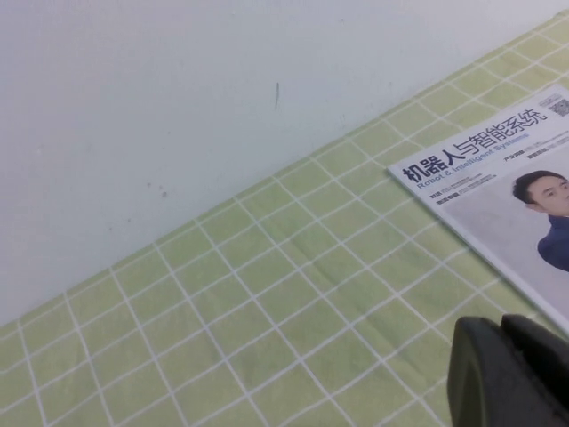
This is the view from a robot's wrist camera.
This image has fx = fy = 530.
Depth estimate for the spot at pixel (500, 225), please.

Approx. 470mm.

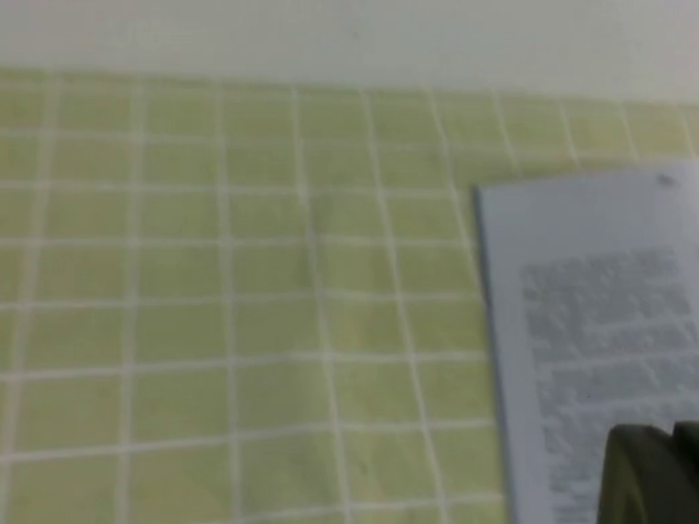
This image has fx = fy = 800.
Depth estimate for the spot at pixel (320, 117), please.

Approx. 525mm.

